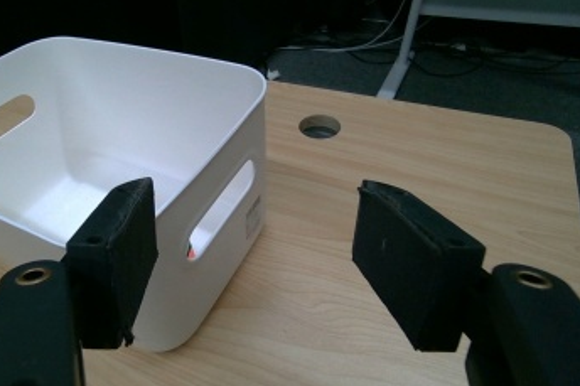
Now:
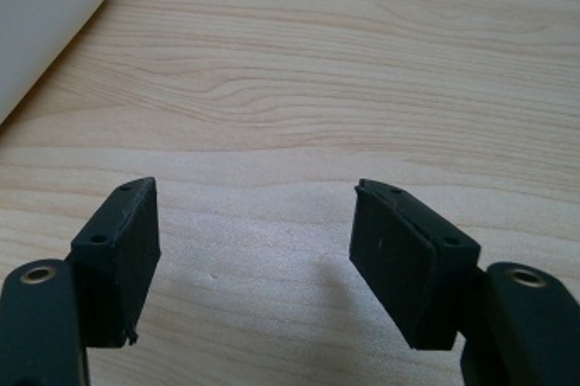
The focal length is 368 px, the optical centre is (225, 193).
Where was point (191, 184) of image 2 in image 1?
[300, 367]
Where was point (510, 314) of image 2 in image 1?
on the gripper
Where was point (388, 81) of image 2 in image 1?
hidden
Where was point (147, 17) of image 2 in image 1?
[278, 248]
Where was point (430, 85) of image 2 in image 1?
hidden
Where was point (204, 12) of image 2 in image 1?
[311, 249]
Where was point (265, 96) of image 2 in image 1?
[343, 317]
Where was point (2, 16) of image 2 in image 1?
[221, 272]
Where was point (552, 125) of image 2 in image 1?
hidden
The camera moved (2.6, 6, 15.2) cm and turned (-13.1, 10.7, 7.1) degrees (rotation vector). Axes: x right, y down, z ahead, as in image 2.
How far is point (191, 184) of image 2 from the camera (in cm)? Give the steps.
Match in image 1: (300, 367)
Lens distortion: small
Corrected for the turn = (300, 367) rotated by (13.1, -10.7, -7.1) degrees = (241, 265)
Parallax in y = 265 - 184 = 81 px
Pixels from centre = 265 - 193 = 72 px
Depth = (focal length × move down - pixels from centre × move ahead) / parallax = (368 × 6 - 72 × 15.2) / 81 = (2208 - 1094.4) / 81 = 1113.6 / 81 = 13.7 cm
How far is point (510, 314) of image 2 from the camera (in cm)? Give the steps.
Match in image 1: it moves with the camera, so can't triangulate
Estimated depth ≈ 5.6 cm
